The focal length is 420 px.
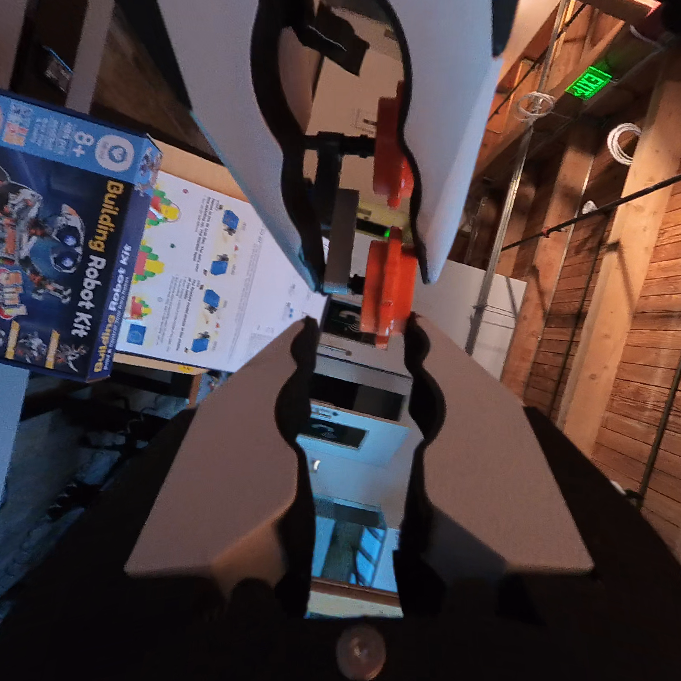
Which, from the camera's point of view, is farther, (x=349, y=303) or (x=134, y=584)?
(x=349, y=303)

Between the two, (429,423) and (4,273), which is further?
(4,273)

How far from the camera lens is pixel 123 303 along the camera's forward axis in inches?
23.42

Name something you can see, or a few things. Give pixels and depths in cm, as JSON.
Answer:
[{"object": "green sign", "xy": [590, 82], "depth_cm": 368.1}, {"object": "blue box", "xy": [26, 234], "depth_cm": 54.7}]

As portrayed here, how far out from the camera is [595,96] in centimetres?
387.7

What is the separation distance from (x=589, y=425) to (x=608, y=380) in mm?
377

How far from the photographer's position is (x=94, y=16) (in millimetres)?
752

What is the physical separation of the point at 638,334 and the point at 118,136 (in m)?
3.472

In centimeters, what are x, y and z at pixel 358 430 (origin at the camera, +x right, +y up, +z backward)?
(22.3, -102.4, -468.2)

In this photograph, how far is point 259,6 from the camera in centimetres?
9.6

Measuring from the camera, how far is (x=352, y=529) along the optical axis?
15.625 ft

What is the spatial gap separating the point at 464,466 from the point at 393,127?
108 millimetres

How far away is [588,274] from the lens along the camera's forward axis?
12.492 ft

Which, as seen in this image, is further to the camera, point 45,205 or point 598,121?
point 598,121

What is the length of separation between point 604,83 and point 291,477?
15.656 feet

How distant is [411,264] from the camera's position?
4.99 inches

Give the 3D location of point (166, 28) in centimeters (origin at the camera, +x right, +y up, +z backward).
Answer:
(-3.9, 7.1, -10.2)

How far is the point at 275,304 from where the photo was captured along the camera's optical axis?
2.522ft
